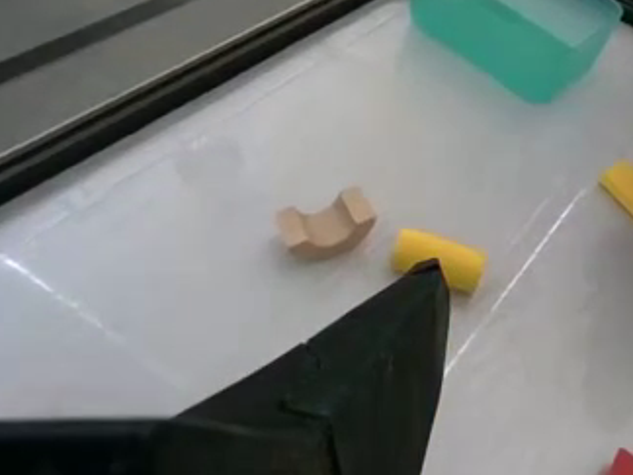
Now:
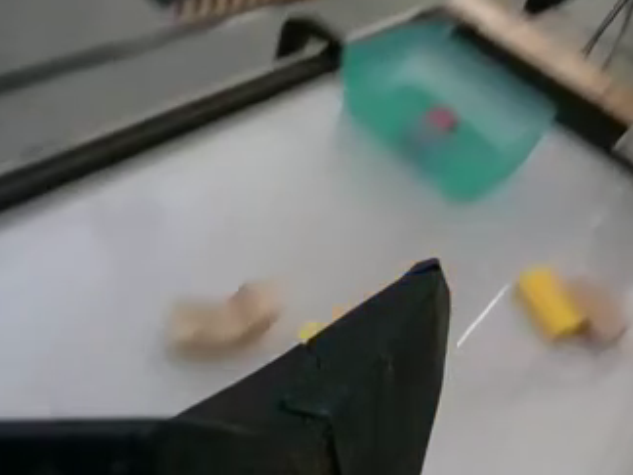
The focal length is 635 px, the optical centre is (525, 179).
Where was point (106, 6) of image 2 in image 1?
out of view
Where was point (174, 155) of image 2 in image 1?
[258, 78]
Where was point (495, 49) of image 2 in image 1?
out of view
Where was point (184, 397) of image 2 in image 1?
[302, 298]
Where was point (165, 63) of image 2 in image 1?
[222, 6]
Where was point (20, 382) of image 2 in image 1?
[158, 290]
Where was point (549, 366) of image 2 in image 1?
out of view
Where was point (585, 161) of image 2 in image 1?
out of view
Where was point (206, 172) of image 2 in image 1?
[289, 93]
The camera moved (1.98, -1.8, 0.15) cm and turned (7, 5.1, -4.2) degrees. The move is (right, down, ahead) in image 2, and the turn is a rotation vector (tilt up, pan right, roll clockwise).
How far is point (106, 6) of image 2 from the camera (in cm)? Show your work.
Match in image 1: out of view, so can't triangulate
Depth ≈ 190.3 cm
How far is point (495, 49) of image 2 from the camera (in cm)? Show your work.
Match in image 1: out of view, so can't triangulate
Depth ≈ 78.7 cm
